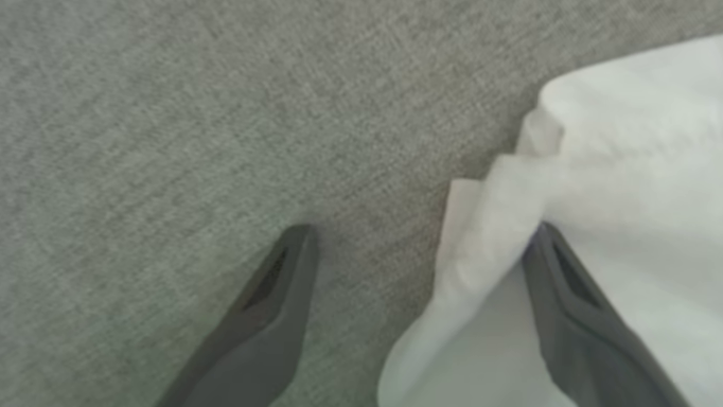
Q: Depth estimate for the point at <30, 86>, please. Reply in plain English.
A: The point at <30, 86> lies at roughly 3.9 inches from the camera.
Q: What's the camera's distance to the point at <64, 69>? Reply in plain English.
A: By my estimate, the point at <64, 69> is 3.9 inches from the camera.
Q: How much distance separates the camera from the point at <30, 33>? Reply in plain English.
A: The distance from the camera to the point at <30, 33> is 3.9 inches.
Q: Depth to the point at <286, 7>, please. Reply in plain English.
A: The point at <286, 7> has a depth from the camera of 3.7 inches.
Q: Give the depth of the point at <222, 4> relative to the camera. Reply in plain English.
A: The depth at the point at <222, 4> is 3.7 inches.
